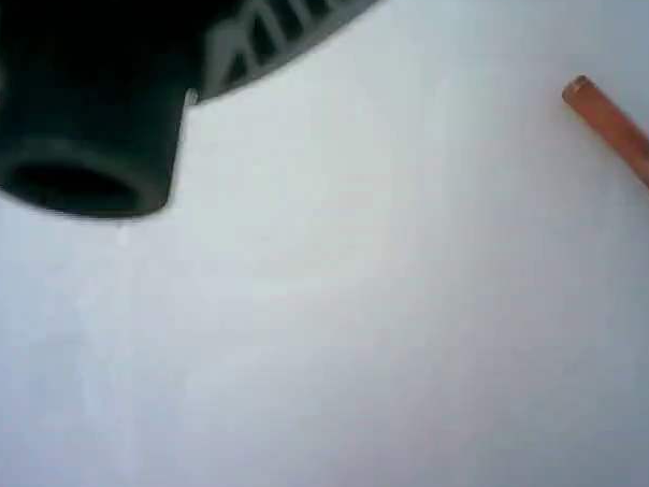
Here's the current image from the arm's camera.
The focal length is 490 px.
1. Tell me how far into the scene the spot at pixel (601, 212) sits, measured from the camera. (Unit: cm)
28.3 centimeters or so.
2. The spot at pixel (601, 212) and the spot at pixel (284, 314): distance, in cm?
I'd say 19.1 centimeters.
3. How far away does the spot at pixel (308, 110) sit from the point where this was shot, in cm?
Maybe 28.3 centimeters.
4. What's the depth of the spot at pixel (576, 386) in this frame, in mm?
Approximately 283 millimeters.
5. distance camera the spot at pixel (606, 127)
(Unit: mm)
Roughly 269 millimeters from the viewpoint.
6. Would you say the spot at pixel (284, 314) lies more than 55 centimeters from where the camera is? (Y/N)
N
